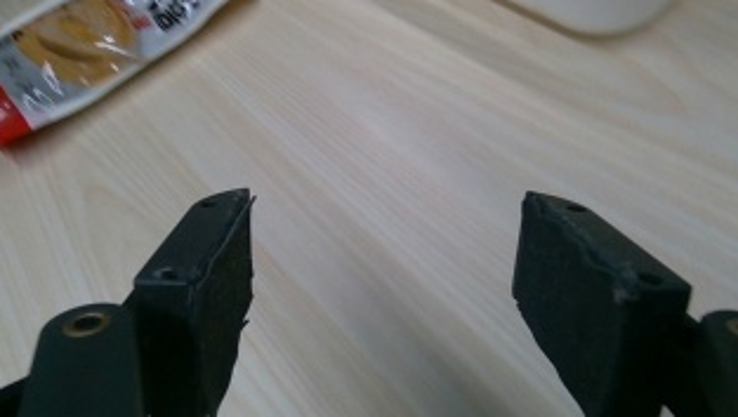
Question: In the actual world, the spot at (569,109) is how far from the spot at (159,366)?
Answer: 16.1 centimetres.

Question: Checking: how far is the spot at (416,352) from my camera right now?
Answer: 15.0 centimetres.

Question: Depth estimate for the spot at (142,135), please.
Answer: 21.3 centimetres.

Question: Looking at this photo, is the spot at (717,331) farther from the camera than the spot at (569,109)? Write 1 for yes and 0 for no.
Answer: 0

Question: Give me the depth of the spot at (159,366).
Answer: 6.9 centimetres.

Question: Please compare the spot at (524,34) and the spot at (156,406) and say which is nearer to the camera.
Answer: The spot at (156,406).

